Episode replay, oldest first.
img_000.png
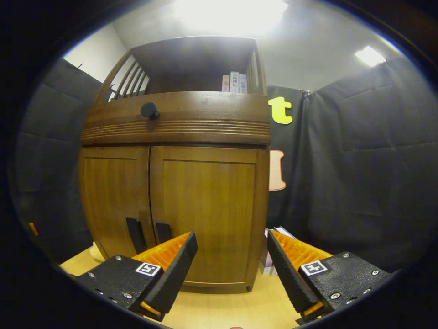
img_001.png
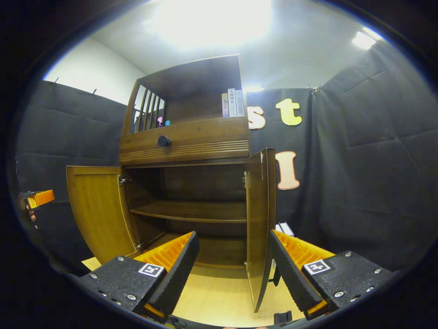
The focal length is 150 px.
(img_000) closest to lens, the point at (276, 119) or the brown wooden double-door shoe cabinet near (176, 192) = The brown wooden double-door shoe cabinet near (176, 192)
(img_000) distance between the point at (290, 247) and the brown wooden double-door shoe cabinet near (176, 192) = 30 cm
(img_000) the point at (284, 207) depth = 96 cm
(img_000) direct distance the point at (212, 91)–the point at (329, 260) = 42 cm
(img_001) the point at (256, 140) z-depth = 106 cm
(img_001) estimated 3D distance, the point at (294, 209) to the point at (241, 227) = 49 cm
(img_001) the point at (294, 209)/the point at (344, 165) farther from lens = The point at (294, 209)
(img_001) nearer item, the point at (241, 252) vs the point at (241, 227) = The point at (241, 252)
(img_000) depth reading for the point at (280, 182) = 97 cm
